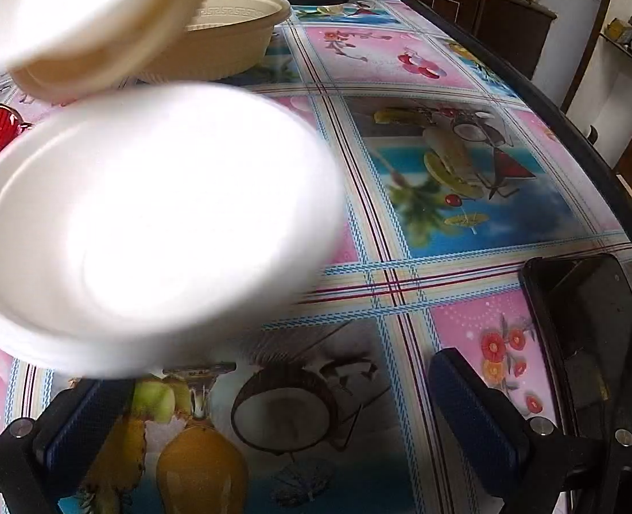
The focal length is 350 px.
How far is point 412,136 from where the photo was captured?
0.645ft

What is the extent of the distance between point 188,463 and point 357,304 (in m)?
0.082

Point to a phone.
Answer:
(598, 343)

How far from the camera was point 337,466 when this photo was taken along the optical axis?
0.097 m

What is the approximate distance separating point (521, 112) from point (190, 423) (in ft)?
1.008

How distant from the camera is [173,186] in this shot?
0.130 metres

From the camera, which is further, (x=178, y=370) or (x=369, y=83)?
(x=369, y=83)

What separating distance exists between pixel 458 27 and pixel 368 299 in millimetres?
398

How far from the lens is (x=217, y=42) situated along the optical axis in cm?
18.3

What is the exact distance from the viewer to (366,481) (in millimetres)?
94

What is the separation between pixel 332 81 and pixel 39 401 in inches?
9.90

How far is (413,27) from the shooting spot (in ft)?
1.100

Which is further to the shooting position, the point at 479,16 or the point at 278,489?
the point at 479,16

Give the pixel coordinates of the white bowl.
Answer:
[150,228]

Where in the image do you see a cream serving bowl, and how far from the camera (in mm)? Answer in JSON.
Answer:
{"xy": [225, 39], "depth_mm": 182}

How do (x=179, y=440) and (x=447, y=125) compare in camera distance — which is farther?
(x=447, y=125)

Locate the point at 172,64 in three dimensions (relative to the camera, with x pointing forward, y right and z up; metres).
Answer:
(0.190, -0.090, 0.125)

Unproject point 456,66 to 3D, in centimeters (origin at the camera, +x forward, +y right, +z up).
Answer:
(27.6, 13.4, 17.4)

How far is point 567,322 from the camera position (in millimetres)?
126

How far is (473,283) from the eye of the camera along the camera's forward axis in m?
0.140
